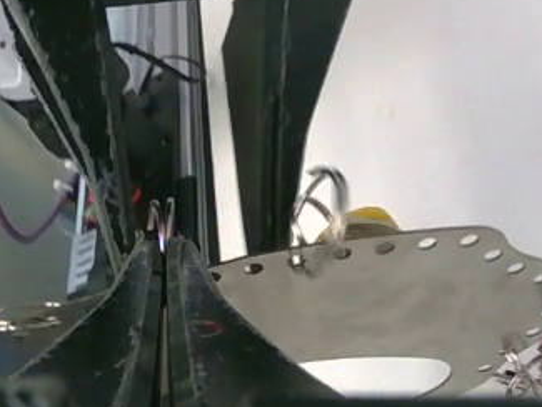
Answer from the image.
What is the depth value of the point at (381, 2)? No need to be exact. Spell it out. Answer: fifty-seven centimetres
Estimate the distance that separates the point at (240, 264) and the point at (516, 82). No need to be exact. Spell it out. Answer: thirty-five centimetres
Report the depth value at the point at (341, 95). No need to be exact. Spell it out. Answer: fifty-four centimetres
Depth comparison between the point at (240, 264) and the point at (517, 94): which is farther? Answer: the point at (517, 94)
What's the camera's distance to the point at (250, 172)? No need to be exact. Spell it out. Answer: eighteen centimetres
In three-dimensional space, how far apart are the point at (250, 172) and the point at (517, 94)? No need to be exact. Spell it out. Answer: thirty-three centimetres
What's the additional depth of the point at (516, 82) compared with the point at (164, 276)? No need to be exact. Spell it out. Answer: thirty-five centimetres
